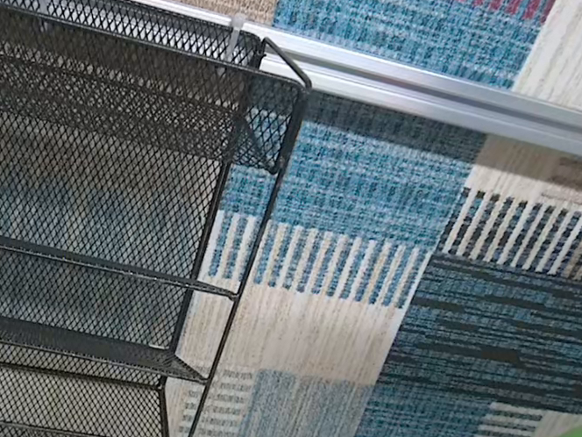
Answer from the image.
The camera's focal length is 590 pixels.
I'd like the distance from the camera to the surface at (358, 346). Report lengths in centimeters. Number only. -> 62.3
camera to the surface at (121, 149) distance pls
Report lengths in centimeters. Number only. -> 47.5
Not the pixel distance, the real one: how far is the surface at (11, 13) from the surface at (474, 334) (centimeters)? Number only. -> 52.2
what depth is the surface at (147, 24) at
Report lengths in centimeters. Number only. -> 41.2
